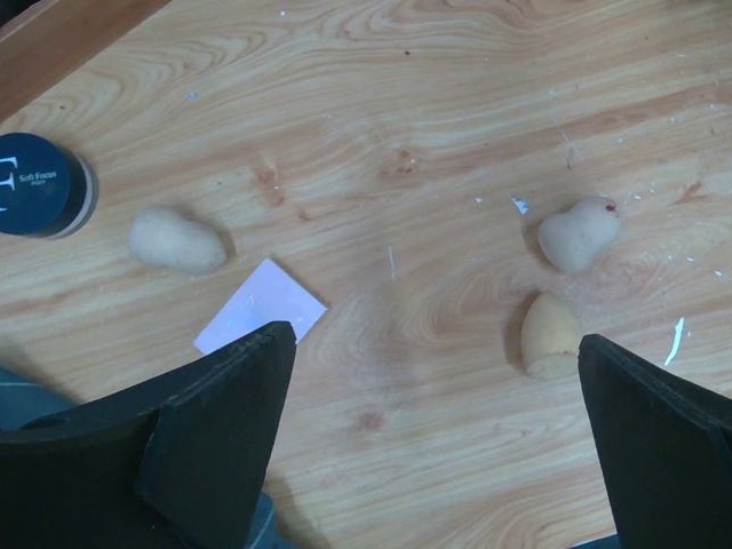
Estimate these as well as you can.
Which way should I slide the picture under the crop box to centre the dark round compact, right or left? right
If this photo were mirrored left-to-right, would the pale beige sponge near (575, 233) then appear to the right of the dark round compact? no
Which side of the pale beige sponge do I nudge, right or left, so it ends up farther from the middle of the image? left
